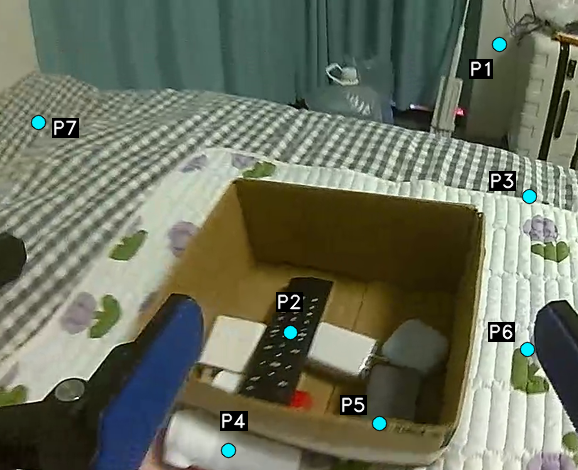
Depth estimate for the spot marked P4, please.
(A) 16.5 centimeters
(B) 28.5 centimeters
(B) 28.5 centimeters
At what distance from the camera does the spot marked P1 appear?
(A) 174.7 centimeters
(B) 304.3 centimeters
(A) 174.7 centimeters
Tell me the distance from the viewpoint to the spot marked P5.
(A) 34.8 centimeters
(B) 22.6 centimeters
(B) 22.6 centimeters
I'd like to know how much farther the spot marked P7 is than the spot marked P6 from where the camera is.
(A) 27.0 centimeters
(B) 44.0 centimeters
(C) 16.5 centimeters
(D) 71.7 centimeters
(B) 44.0 centimeters
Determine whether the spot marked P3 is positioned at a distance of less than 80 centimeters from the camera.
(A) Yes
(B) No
(A) Yes
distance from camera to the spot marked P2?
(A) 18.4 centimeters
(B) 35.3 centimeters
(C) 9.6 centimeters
(B) 35.3 centimeters
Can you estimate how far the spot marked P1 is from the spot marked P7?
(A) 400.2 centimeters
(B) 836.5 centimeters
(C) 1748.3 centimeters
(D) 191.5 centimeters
(D) 191.5 centimeters
